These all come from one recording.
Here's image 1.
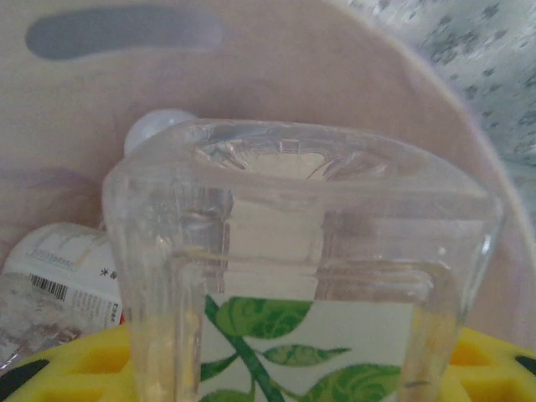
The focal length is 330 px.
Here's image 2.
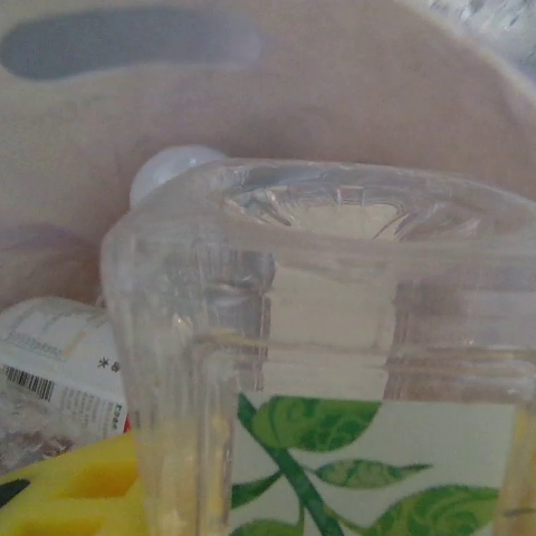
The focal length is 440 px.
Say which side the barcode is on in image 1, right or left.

left

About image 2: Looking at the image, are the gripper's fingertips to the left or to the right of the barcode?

right

